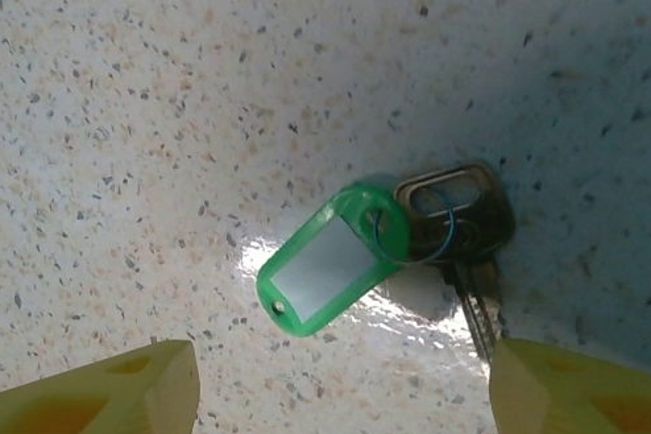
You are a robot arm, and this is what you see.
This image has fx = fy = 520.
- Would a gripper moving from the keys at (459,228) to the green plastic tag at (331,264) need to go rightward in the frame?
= no
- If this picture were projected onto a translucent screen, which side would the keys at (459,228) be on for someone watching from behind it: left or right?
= left
